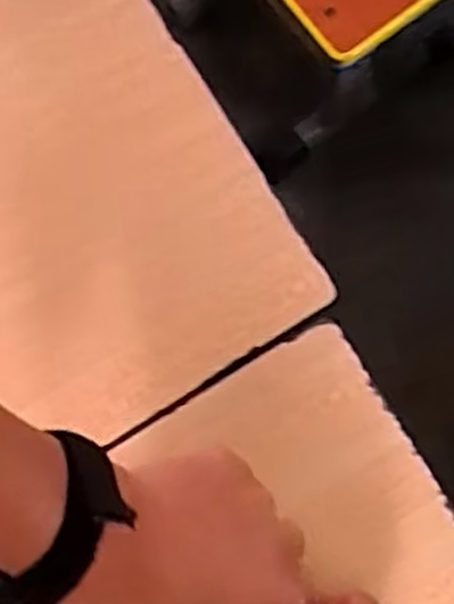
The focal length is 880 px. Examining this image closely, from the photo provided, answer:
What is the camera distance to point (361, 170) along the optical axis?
1.180 meters

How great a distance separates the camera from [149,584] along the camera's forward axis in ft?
1.219

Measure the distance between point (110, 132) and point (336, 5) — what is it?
0.411 meters

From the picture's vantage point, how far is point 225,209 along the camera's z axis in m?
0.489

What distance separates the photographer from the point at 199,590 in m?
0.377

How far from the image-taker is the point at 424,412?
1.256 m

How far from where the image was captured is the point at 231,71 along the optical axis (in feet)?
3.929

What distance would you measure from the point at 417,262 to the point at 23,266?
0.819m

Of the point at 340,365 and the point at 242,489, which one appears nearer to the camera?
the point at 242,489

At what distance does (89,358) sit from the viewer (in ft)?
1.584

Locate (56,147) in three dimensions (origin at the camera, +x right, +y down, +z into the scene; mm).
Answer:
(-97, -88, 496)

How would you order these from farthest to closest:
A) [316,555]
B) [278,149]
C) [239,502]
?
[278,149] → [316,555] → [239,502]

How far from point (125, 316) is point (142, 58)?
146 mm

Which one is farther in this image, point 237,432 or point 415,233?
point 415,233

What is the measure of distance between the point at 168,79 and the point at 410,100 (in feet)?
2.392

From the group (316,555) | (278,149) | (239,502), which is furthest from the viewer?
(278,149)

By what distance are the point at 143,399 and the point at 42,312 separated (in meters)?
0.073

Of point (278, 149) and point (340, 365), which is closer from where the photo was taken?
point (340, 365)

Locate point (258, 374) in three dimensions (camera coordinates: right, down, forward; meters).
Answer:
(0.017, 0.038, 0.477)

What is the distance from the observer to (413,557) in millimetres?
468

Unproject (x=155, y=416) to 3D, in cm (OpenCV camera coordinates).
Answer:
(-3.8, 6.0, 47.9)

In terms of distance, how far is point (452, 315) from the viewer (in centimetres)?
123.7

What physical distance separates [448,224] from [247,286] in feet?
2.560
